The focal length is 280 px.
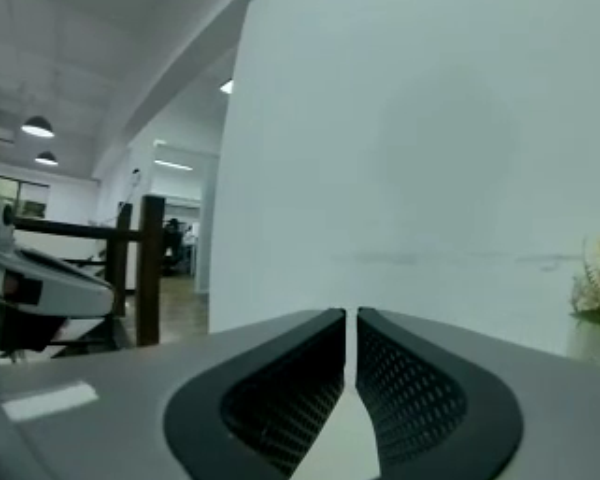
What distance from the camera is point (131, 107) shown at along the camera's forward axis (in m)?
2.593

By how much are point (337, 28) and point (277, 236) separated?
577 mm

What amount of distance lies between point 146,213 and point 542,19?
2177mm

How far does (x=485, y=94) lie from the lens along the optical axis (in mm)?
358

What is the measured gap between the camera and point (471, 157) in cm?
38.5

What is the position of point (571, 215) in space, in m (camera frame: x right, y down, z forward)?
(0.367, -0.014, 0.282)

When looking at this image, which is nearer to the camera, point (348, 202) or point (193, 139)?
point (348, 202)

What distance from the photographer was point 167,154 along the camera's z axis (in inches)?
166.29

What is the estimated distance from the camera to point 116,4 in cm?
239.4

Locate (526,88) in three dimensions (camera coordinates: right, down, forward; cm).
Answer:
(34.9, -22.3, 30.7)

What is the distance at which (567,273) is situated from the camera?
291 millimetres

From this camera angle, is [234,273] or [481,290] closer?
[481,290]

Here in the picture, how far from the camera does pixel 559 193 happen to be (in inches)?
11.48

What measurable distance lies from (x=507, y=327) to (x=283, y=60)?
2.915 ft

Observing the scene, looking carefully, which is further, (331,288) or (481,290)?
(331,288)

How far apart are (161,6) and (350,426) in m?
3.984

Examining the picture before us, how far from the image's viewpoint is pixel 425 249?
453mm

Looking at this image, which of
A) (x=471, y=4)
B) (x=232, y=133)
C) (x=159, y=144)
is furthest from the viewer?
(x=159, y=144)

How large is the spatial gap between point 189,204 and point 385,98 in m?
4.576

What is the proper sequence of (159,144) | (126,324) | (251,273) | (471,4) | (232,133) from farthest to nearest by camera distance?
(159,144) > (126,324) > (232,133) > (251,273) > (471,4)

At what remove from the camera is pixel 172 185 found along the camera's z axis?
4.404m

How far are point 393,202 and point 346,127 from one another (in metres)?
0.210

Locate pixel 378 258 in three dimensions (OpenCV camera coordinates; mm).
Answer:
(146, 38, 522)
